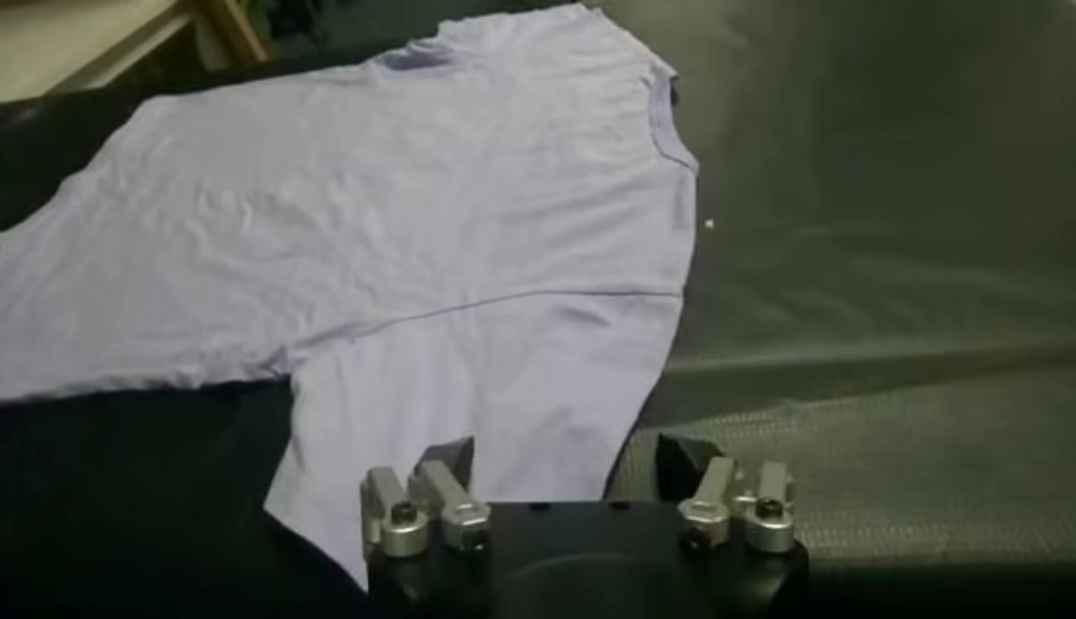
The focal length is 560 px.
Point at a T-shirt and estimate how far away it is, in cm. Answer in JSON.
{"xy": [439, 219], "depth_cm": 37.7}
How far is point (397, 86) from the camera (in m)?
0.542
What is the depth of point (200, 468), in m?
0.277
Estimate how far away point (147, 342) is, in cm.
33.9
